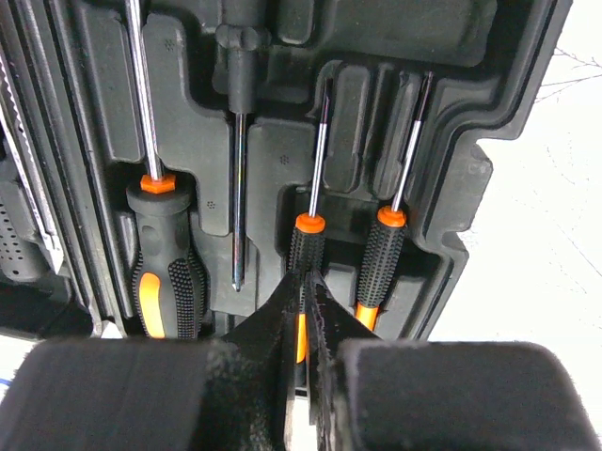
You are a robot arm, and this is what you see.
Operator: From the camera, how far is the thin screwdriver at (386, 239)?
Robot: About 13.8cm
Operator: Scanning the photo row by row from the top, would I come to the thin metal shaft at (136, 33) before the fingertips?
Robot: Yes
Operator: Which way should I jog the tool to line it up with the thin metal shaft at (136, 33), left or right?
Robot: Left
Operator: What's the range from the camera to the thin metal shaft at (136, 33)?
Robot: About 11.5cm
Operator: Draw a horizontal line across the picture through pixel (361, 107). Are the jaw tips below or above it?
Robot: Below
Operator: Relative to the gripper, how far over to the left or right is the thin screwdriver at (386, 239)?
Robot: Right by 3.1cm
